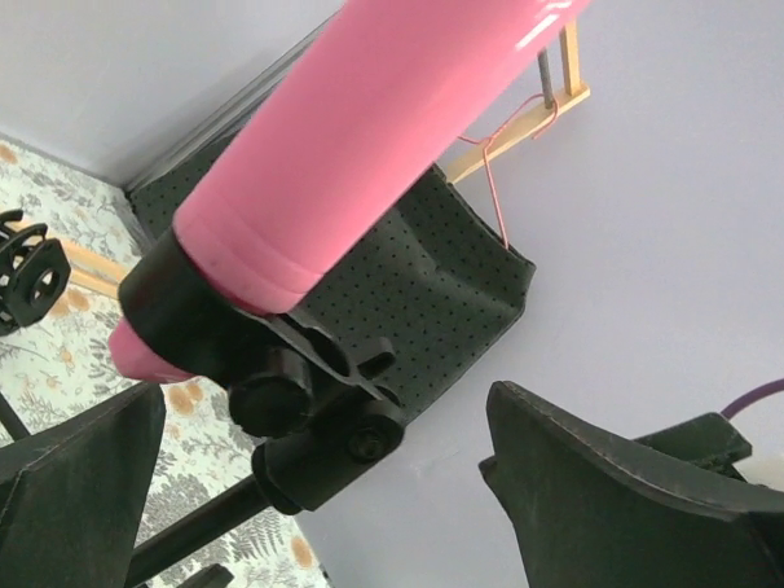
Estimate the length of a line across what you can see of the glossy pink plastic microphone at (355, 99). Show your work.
Actual size ≈ 3.1 cm
Edge pixels: (306, 51), (424, 167)
Apparent size = √((424 - 306)² + (167 - 51)²) = 165 px
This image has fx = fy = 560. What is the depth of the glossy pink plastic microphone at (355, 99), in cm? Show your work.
Depth = focal length × actual size / apparent size = 560 × 3.1 / 165 = 10.5 cm
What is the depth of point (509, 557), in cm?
71.7
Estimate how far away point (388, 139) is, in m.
0.10
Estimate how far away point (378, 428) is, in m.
0.14
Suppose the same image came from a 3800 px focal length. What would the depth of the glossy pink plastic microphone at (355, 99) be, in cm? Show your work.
Depth = focal length × actual size / apparent size = 3800 × 3.1 / 165 = 71.4 cm
